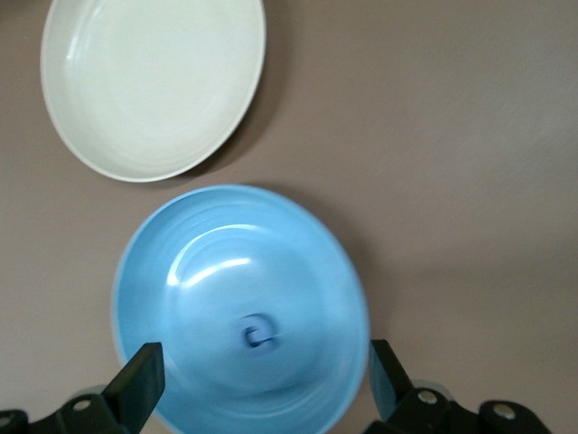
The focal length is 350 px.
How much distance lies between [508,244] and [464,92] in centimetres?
10.2

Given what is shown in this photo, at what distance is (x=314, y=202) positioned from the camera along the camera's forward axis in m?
0.257

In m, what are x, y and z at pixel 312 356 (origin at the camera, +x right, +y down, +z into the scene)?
(0.015, 0.101, 0.255)

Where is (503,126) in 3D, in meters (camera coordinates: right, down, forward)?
(0.135, -0.059, 0.221)

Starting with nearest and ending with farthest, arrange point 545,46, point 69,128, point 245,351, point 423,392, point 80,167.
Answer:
1. point 423,392
2. point 545,46
3. point 245,351
4. point 69,128
5. point 80,167

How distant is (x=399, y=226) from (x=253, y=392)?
0.555ft

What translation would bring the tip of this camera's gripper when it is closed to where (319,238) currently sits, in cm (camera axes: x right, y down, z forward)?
(3.0, -4.6, 7.8)

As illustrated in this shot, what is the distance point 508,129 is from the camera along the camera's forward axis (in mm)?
221

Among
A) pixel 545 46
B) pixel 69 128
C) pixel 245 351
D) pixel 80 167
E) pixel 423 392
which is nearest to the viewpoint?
pixel 423 392

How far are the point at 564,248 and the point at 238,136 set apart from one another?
233 millimetres

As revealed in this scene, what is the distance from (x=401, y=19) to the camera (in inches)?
9.30

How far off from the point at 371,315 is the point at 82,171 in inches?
11.09

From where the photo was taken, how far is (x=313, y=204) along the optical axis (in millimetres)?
258

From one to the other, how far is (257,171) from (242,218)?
38 mm

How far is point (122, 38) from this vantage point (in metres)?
0.298

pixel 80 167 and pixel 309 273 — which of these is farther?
pixel 80 167

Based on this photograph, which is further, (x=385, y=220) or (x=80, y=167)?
(x=80, y=167)

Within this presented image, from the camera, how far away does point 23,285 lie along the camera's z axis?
1.131ft

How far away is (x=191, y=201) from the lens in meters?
0.261

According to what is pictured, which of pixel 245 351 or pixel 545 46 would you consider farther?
pixel 245 351

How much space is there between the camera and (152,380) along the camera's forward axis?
13.5 cm

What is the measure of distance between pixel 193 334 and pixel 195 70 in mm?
214

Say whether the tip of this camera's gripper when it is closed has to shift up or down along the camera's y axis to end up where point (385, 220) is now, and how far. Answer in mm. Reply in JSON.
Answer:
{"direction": "up", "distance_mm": 59}

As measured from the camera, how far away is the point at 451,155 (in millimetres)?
230

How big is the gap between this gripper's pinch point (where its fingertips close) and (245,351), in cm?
11.6

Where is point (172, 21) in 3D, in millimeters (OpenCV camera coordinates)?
(-97, -162, 284)

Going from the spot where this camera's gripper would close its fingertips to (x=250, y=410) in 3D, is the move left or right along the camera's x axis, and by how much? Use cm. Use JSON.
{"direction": "left", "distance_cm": 2.0}
